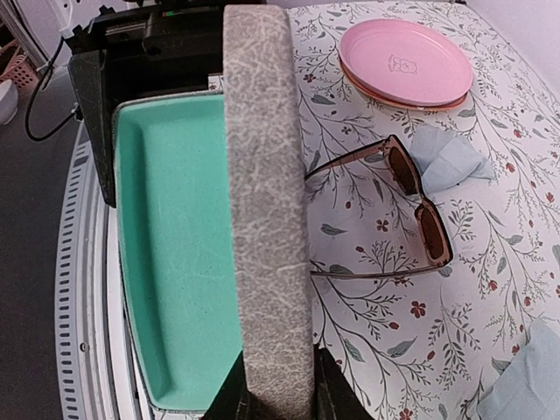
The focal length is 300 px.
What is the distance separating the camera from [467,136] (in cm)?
33.6

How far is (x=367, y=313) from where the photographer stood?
260 mm

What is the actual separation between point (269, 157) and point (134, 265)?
10.3 centimetres

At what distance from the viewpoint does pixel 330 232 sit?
0.977ft

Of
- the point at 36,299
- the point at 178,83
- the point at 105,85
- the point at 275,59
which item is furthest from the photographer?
the point at 36,299

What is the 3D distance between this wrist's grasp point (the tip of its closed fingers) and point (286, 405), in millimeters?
27

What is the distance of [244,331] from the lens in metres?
0.07

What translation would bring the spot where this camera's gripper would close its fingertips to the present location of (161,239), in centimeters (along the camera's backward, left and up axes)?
(-4.5, 6.0, 3.7)

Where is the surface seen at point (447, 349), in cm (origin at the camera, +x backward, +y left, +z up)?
(-23.4, -16.0, -13.6)

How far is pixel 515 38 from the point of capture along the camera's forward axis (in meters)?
0.43

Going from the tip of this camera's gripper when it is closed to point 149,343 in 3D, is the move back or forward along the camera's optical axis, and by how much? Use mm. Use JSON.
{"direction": "forward", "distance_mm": 40}

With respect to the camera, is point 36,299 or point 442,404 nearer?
point 442,404

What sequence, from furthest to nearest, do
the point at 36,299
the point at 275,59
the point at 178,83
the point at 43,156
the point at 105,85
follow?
the point at 43,156
the point at 36,299
the point at 178,83
the point at 105,85
the point at 275,59

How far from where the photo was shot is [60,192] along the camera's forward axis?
1.159ft

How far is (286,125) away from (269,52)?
0.02m

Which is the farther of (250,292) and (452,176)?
(452,176)

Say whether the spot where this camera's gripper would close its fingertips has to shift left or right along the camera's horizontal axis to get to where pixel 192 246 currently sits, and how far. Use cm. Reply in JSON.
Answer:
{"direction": "left", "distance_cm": 4.5}

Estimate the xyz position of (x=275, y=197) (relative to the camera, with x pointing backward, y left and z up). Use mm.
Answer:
(-65, 1, 2)

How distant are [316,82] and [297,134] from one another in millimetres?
367

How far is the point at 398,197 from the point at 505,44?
0.48 metres

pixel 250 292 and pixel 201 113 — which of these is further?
pixel 201 113

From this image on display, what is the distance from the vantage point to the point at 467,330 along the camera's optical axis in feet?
0.79

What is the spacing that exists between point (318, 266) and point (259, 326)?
0.734ft

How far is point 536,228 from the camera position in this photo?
0.27 meters

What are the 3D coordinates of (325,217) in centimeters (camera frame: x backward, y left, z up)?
(-30.5, -4.6, -1.0)

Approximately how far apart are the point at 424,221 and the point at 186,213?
9.16 inches

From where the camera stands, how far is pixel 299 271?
0.07 meters
